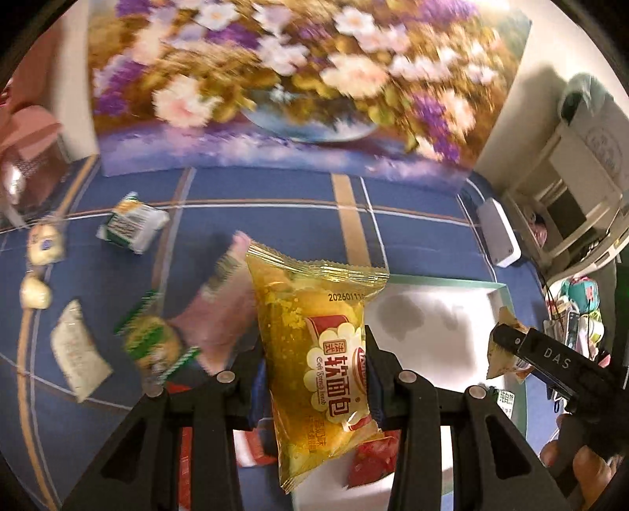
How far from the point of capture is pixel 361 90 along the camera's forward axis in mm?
226

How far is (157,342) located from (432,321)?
26.9 centimetres

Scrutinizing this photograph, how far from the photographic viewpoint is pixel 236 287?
17.0 cm

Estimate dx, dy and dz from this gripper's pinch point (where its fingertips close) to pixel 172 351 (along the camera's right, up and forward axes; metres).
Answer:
(-0.113, -0.031, 0.032)

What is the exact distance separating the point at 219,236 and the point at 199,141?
137 mm

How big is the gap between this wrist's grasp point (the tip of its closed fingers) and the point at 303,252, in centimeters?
13.1

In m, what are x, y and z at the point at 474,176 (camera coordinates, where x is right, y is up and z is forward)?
(0.373, 0.215, 0.438)

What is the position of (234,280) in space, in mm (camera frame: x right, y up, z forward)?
(-58, -8, 171)

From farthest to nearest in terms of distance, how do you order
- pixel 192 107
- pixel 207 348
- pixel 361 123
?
pixel 361 123
pixel 192 107
pixel 207 348

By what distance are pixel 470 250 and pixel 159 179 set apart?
461mm

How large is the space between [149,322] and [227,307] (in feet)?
0.25

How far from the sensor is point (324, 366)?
0.297ft

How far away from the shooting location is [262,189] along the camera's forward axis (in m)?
0.28

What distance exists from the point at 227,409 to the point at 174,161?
32.0 cm

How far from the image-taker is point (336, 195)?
0.30 metres

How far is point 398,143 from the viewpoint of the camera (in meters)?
0.29

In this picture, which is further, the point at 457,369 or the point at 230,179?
the point at 230,179

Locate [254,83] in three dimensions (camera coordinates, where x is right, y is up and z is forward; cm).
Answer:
(-6.7, 21.0, 20.7)

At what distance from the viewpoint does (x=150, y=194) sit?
0.25m

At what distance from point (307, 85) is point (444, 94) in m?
0.18

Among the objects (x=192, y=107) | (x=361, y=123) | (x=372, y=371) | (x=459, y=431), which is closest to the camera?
(x=459, y=431)

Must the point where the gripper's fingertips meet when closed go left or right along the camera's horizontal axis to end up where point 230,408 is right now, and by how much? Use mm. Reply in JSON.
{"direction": "left", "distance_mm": 27}

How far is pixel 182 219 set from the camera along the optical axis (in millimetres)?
241

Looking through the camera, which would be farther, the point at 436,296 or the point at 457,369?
the point at 436,296

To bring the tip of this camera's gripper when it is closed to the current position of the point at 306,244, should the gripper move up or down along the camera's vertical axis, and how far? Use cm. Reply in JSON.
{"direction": "up", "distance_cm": 6.2}

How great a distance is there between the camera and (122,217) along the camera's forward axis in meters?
0.20

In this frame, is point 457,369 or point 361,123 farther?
point 361,123
